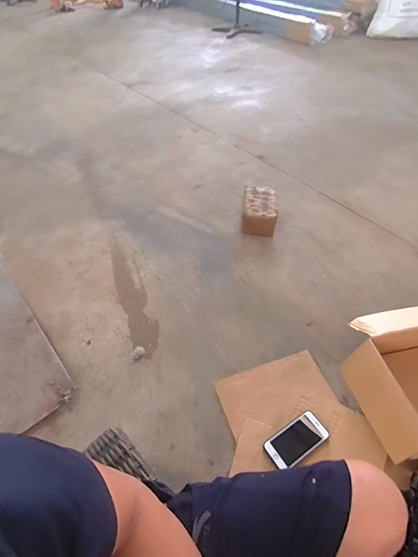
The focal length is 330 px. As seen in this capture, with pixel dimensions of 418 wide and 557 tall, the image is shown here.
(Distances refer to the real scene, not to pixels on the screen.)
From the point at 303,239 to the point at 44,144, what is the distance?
1.560m

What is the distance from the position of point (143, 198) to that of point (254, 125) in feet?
3.178

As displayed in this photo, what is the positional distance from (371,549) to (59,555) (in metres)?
0.414

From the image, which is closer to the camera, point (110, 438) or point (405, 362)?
point (110, 438)

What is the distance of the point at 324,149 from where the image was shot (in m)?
1.782

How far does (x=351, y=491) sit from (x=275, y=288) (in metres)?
0.768

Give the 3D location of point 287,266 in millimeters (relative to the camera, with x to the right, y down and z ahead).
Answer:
(289, -45, 1232)

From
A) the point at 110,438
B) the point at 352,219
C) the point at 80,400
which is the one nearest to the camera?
the point at 110,438

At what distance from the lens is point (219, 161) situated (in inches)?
68.56

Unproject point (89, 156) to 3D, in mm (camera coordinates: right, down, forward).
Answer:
(-632, -644, 1752)

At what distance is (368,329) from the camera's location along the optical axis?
93.7 centimetres

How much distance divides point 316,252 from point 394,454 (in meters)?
0.726

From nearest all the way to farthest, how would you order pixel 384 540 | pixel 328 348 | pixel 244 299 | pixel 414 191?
pixel 384 540
pixel 328 348
pixel 244 299
pixel 414 191

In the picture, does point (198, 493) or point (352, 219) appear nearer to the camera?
point (198, 493)

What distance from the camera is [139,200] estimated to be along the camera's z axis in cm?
150.0

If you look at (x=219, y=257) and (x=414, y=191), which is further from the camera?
(x=414, y=191)

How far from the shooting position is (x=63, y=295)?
3.731ft

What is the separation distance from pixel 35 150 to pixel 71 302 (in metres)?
1.229

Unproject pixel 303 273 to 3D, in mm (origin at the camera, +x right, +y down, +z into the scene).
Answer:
(346, -20, 1213)

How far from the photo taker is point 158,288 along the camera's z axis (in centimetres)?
114.7

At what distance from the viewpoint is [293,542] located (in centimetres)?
41.1

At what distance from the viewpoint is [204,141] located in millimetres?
1889

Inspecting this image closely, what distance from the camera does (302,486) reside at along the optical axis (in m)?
0.448
